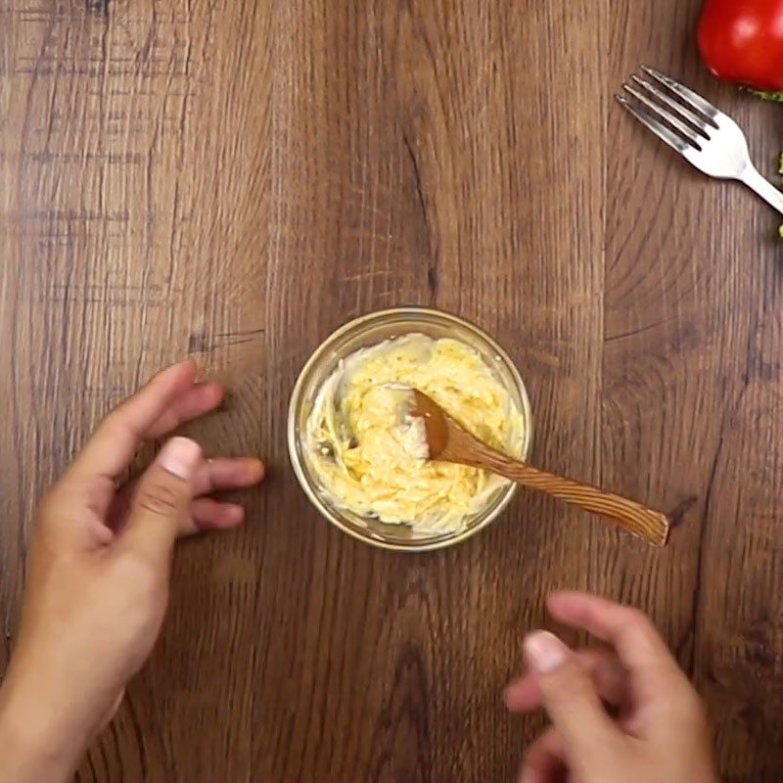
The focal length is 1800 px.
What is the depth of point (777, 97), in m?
0.891
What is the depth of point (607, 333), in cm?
90.0
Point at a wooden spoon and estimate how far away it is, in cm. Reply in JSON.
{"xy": [531, 477], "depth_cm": 82.0}
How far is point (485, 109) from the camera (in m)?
0.901
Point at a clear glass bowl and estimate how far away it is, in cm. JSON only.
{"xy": [372, 337], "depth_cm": 88.3}
